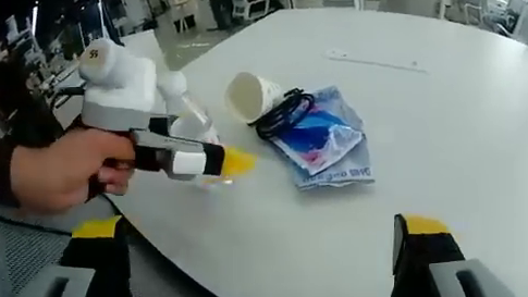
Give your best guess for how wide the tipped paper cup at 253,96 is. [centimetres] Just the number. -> 7.4
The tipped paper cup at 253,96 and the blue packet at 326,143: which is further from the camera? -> tipped paper cup
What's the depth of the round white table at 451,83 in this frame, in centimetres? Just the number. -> 38.8
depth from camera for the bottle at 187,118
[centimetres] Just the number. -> 26.0
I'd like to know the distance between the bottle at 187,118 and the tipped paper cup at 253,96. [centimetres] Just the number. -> 11.6
